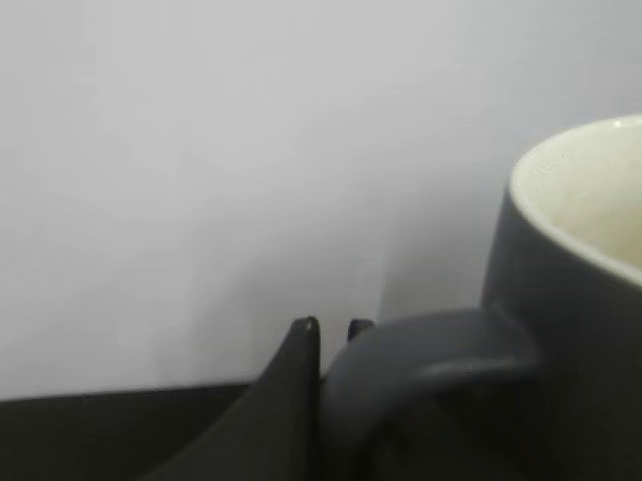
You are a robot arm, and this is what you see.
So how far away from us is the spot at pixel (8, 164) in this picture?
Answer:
17.5 centimetres
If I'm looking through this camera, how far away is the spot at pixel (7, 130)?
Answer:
17.0 centimetres
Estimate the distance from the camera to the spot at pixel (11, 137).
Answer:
17.1 centimetres
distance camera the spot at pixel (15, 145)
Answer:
17.2 centimetres
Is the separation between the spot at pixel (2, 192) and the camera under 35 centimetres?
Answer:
yep
